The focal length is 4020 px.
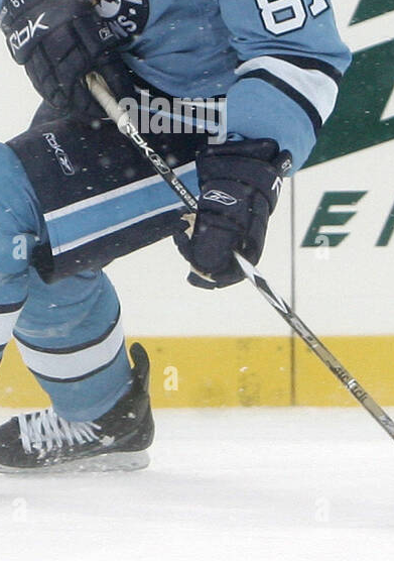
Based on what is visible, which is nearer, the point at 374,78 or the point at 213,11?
the point at 213,11

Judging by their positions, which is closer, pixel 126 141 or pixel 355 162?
pixel 126 141

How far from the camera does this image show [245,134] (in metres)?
5.93

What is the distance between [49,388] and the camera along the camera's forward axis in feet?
22.0

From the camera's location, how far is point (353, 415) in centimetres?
760

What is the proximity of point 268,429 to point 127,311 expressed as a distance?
46 centimetres

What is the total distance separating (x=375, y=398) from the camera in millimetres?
7731

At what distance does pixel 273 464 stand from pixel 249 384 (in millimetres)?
957

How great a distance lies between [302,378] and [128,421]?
101 cm

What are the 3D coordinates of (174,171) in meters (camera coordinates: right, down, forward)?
(-0.04, -0.18, 6.46)

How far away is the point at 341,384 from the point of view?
302 inches

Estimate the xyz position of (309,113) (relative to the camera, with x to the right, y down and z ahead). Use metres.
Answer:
(0.17, -0.25, 6.05)

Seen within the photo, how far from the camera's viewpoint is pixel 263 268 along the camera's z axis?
760 centimetres

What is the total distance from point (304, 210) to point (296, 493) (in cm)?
142

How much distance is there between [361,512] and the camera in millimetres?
5979

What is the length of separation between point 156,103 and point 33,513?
2.66ft

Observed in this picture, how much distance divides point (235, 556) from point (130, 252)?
3.94 feet

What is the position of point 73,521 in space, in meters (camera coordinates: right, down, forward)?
(-0.18, 0.35, 5.90)

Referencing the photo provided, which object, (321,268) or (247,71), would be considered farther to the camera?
(321,268)

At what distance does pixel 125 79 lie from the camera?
21.2 feet

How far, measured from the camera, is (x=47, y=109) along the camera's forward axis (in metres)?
6.77
